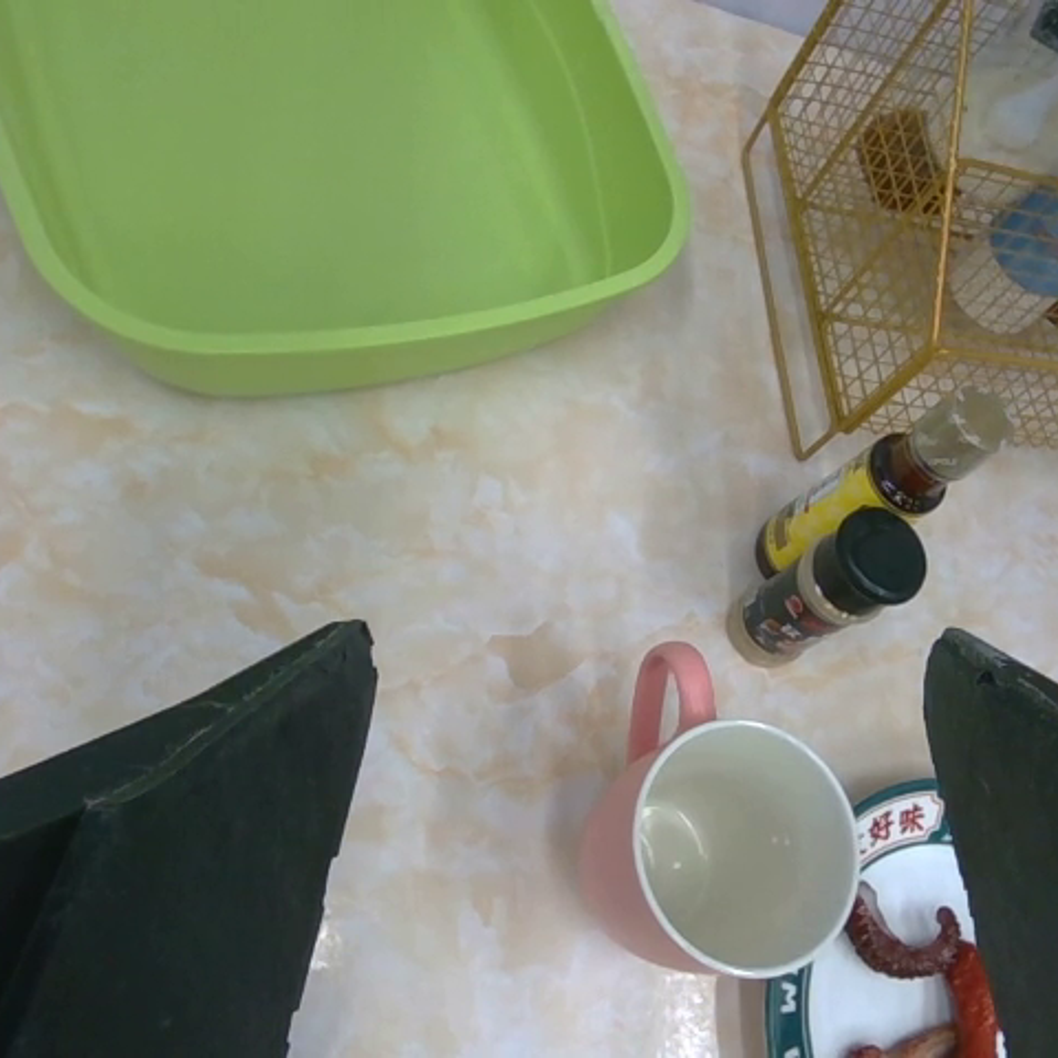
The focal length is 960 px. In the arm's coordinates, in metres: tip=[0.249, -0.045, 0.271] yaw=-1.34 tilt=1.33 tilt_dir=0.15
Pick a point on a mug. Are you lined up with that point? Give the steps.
Mug: at (717, 854)
Going straight down, the gripper lands at: (412, 852)
Offset right in the picture ≈ 0.119 m
Offset up in the picture ≈ 0.002 m
Picture right, in the arm's axes = (cos(yaw), sin(yaw)) = (cos(-1.34), sin(-1.34)) = (0.229, -0.973)
Picture up, in the arm's axes = (-sin(yaw), cos(yaw)) = (0.973, 0.229)
Move = offset right × picture right + offset up × picture up = 0.119 × (0.229, -0.973) + 0.002 × (0.973, 0.229) = (0.029, -0.115) m
Goal = tip + move = (0.249, -0.045) + (0.029, -0.115) = (0.278, -0.160) m
Distance to move = √(0.029² + (-0.115)²) = 0.119 m
Lined up (within 0.02 m)? 0.119 ≥ 0.02, so no
